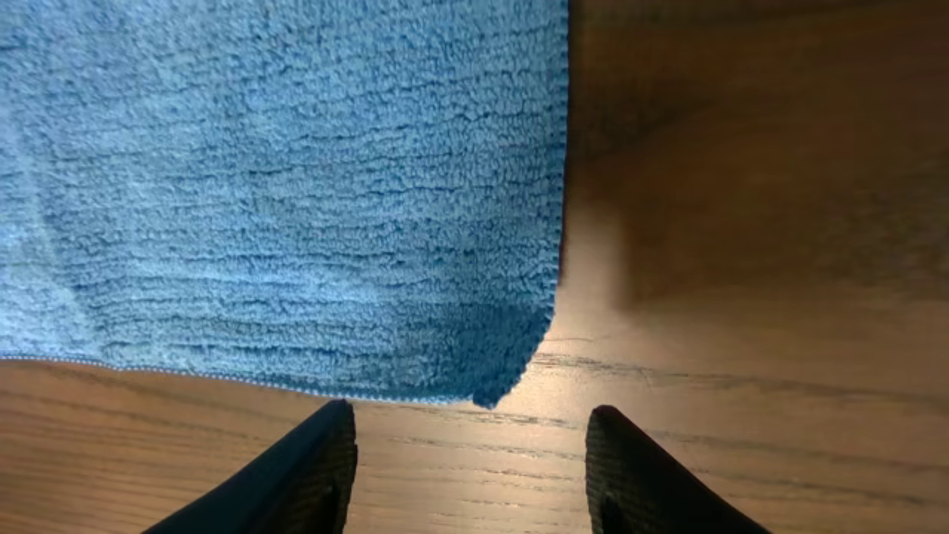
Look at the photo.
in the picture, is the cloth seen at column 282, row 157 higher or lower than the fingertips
Higher.

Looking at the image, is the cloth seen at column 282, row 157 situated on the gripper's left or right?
Left.

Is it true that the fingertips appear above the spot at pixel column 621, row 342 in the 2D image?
No.

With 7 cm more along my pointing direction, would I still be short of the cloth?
No.

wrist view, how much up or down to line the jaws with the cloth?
Up 4.6 cm.

